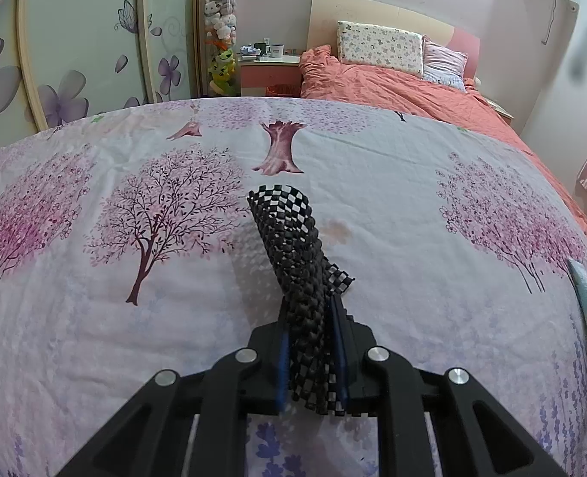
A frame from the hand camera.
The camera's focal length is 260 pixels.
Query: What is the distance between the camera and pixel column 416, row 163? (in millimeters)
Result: 231 mm
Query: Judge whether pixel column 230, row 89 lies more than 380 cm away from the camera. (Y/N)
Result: N
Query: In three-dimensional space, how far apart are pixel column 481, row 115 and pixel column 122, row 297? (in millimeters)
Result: 1868 mm
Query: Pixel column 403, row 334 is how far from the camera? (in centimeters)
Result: 12.2 cm
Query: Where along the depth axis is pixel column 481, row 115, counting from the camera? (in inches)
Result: 48.1 in
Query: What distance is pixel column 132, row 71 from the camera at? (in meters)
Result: 0.946 m
